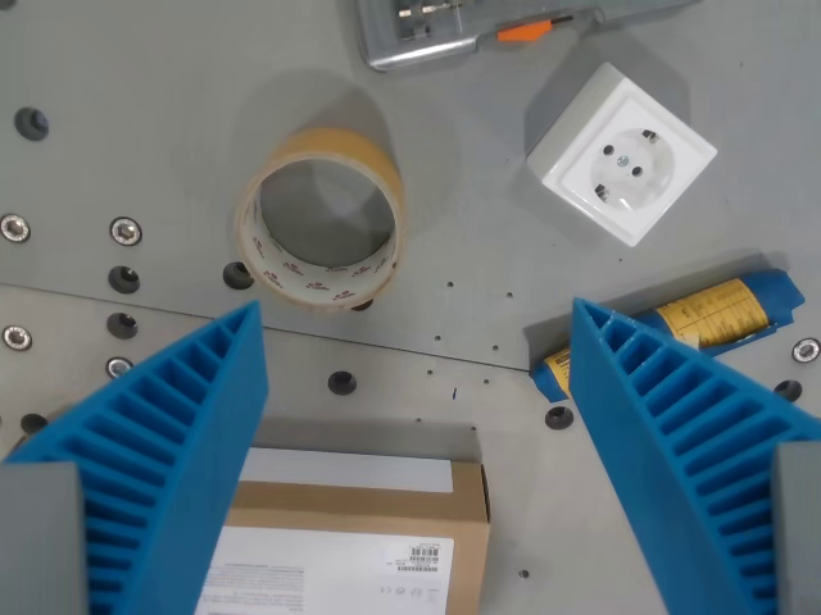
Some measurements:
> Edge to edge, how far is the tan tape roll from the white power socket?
about 2.6 inches
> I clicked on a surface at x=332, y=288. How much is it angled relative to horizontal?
about 90 degrees
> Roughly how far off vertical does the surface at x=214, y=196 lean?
about 90 degrees
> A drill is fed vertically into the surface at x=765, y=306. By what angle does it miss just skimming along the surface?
about 54 degrees
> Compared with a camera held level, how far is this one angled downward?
about 64 degrees
